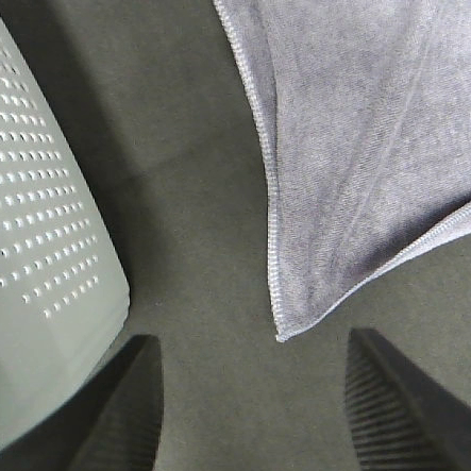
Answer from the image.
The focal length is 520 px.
The side offset from the fingertips to the basket seen at (28, 214) works out to ten centimetres left.
The axial distance from the jaws to the basket seen at (28, 214) is thirteen centimetres.
